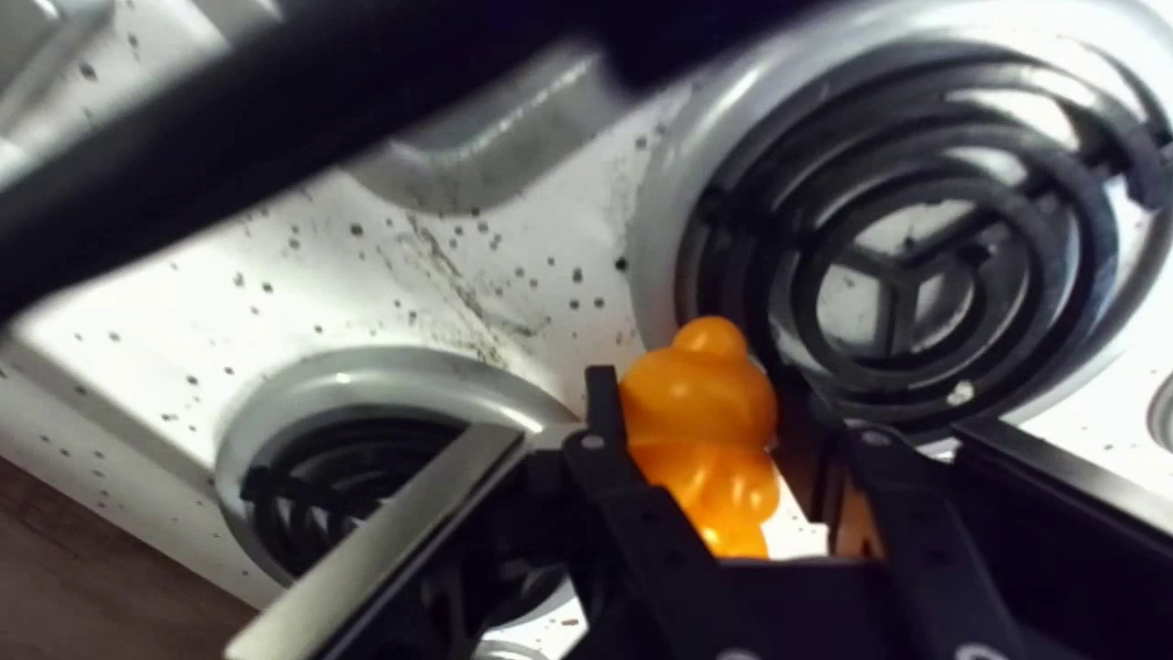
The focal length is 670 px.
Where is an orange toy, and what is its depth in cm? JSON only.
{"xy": [701, 431], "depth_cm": 15.1}
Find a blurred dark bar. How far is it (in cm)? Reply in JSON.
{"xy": [275, 110], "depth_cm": 15.7}
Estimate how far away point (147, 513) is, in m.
0.243
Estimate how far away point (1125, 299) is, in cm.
17.1
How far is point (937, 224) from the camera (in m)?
0.162
